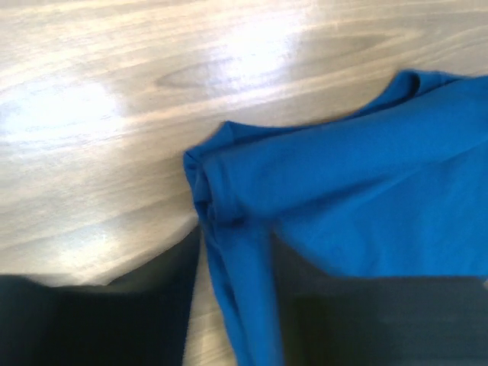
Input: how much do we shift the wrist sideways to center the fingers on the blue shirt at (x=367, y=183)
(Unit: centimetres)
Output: 8.5cm to the right
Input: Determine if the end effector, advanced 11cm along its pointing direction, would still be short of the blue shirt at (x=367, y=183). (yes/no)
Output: No
